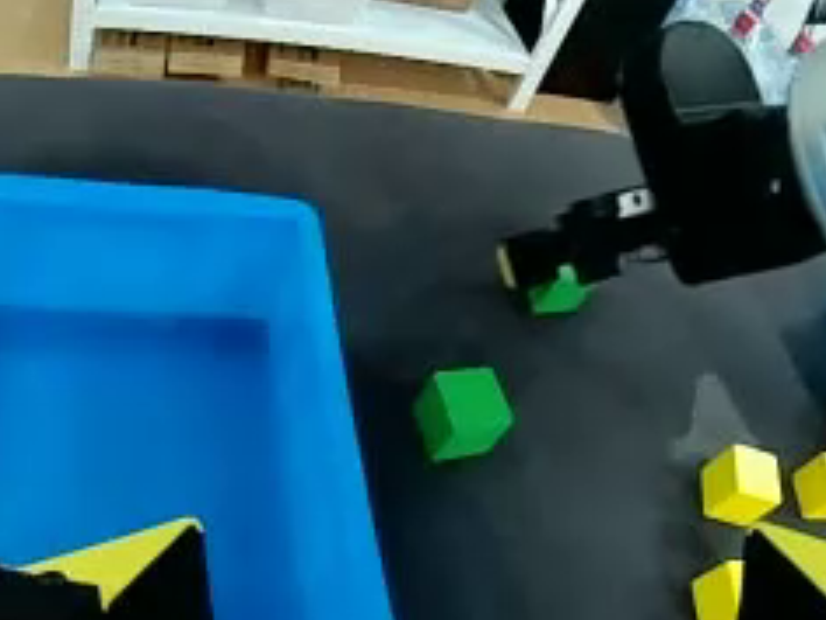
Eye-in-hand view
A cursor meant for the green cube at column 463, row 415 was placed on the yellow cube at column 743, row 474 by mistake. Which direction, as seen in this photo, corrects it: right or left?
left
Splitting the picture with one vertical line so the yellow cube at column 743, row 474 and the green cube at column 463, row 415 land on different sides, which side gets the green cube at column 463, row 415: right or left?
left
